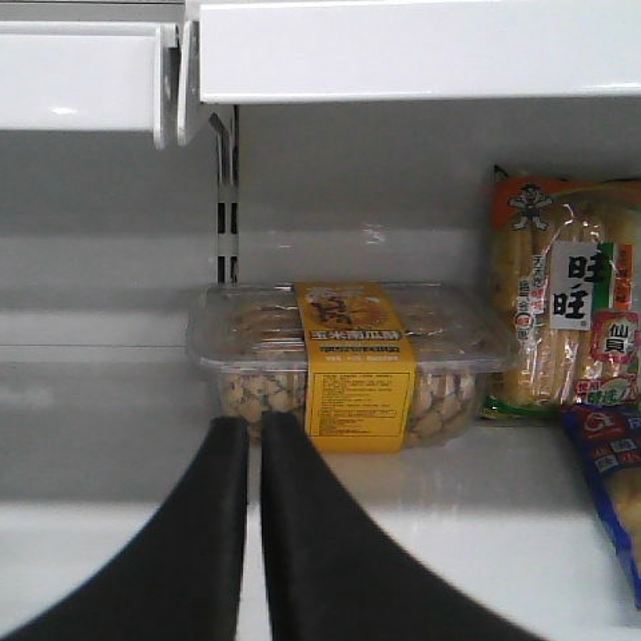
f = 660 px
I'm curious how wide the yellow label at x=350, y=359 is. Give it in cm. 7.4 centimetres
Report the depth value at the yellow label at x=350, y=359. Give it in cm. 45.2 centimetres
